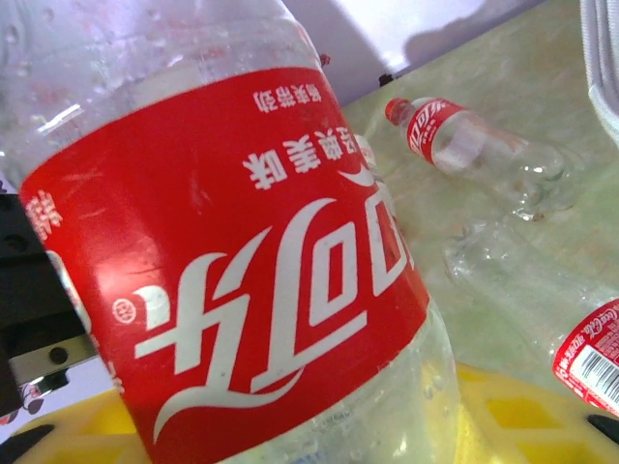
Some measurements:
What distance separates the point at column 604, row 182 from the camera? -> 27.9 cm, roughly.
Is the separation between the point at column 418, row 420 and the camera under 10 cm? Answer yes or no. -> yes
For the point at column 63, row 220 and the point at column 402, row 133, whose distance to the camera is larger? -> The more distant is the point at column 402, row 133.
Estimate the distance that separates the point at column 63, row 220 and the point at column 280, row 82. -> They're about 3.8 cm apart.
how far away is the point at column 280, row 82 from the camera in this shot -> Somewhere near 6.0 cm.
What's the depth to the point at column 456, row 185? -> The point at column 456, row 185 sits about 38.4 cm away.
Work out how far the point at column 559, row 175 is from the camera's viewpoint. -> 30.2 cm.
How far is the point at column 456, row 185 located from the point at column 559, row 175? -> Roughly 9.8 cm in a straight line.
